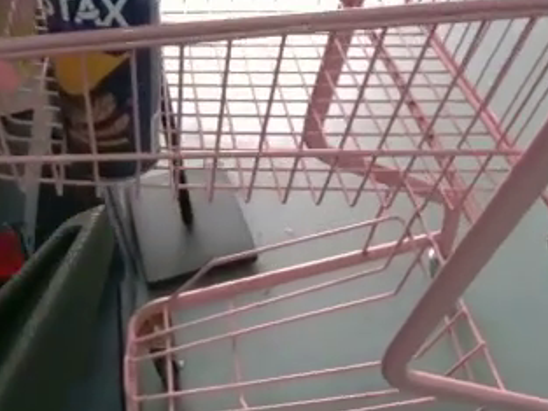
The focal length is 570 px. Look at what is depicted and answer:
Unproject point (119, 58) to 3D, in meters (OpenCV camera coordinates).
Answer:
(-0.089, -0.084, 0.341)

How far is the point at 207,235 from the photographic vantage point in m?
1.15

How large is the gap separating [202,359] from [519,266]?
2.084 feet

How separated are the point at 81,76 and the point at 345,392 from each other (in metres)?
0.76

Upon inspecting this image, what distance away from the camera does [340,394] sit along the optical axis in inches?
37.27

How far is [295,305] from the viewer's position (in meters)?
1.06

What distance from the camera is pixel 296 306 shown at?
106.3 centimetres

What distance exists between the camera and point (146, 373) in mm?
941

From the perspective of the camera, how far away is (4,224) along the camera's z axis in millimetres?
511

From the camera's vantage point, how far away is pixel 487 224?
0.40 m

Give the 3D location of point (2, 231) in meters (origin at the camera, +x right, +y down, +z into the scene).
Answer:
(-0.238, 0.024, 0.508)

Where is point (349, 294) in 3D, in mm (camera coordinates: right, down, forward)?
(142, 171, 1079)

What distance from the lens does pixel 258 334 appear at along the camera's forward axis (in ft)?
3.34

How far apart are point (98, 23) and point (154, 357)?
26.50 inches

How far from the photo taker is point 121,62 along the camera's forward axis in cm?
34.3

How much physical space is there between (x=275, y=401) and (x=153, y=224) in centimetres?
44.0
